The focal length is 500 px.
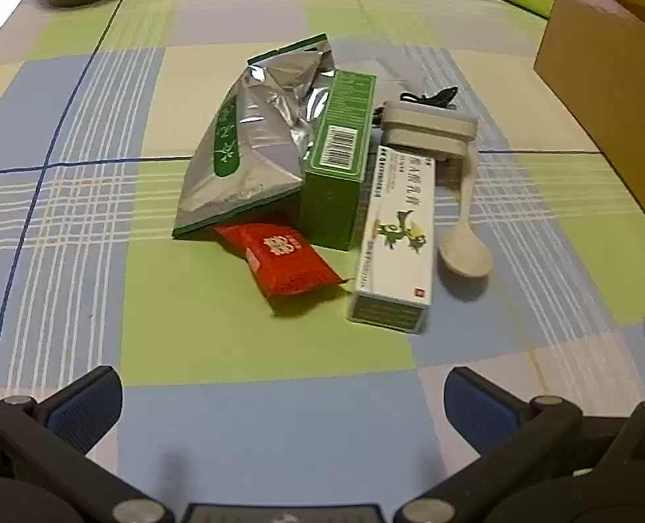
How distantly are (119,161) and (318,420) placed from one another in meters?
0.223

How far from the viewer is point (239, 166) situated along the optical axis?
0.281m

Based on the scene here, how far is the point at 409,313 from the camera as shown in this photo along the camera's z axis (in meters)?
0.248

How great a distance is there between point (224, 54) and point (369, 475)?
1.248 ft

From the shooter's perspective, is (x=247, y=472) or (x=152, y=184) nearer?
(x=247, y=472)

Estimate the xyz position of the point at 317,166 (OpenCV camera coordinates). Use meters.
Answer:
(-0.002, -0.049, 0.254)

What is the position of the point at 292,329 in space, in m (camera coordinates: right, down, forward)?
(-0.015, 0.035, 0.253)

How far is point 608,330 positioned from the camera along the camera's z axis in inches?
10.80

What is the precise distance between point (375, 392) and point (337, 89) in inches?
7.35

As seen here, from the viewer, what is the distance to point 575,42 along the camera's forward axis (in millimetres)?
406

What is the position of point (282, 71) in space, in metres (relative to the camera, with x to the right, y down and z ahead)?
(-0.027, -0.135, 0.331)

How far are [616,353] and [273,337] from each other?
208mm

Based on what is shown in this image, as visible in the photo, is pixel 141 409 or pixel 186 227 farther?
pixel 186 227

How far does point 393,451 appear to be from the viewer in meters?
0.216

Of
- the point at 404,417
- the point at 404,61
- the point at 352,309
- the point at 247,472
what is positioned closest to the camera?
the point at 247,472

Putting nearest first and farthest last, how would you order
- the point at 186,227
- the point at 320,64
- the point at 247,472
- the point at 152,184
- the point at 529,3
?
the point at 247,472 < the point at 186,227 < the point at 152,184 < the point at 320,64 < the point at 529,3

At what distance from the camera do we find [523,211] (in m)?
0.335

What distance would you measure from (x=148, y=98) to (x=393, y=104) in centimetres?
20.0

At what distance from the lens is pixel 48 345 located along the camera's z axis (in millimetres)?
226

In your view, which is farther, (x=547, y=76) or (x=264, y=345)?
(x=547, y=76)

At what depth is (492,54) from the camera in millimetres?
498

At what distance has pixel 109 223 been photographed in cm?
28.5

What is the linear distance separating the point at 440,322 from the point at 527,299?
6.3 cm
